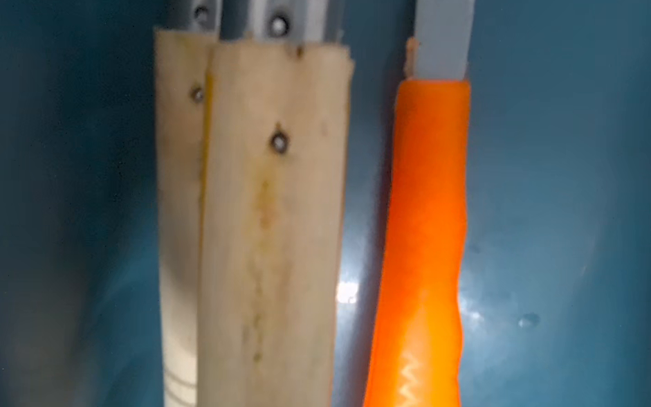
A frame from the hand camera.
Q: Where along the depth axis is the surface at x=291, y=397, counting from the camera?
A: Looks like 2.9 inches.
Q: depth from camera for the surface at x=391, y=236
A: Maybe 4.6 inches.
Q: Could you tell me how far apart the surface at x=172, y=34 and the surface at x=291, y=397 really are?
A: Best guess: 2.6 inches.
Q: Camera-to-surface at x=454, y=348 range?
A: Roughly 4.8 inches.
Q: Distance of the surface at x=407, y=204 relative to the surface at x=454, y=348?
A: ~1.5 inches
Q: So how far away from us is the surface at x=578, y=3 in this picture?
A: Close to 4.4 inches.
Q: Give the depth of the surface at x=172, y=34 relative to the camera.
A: It's about 3.5 inches away.
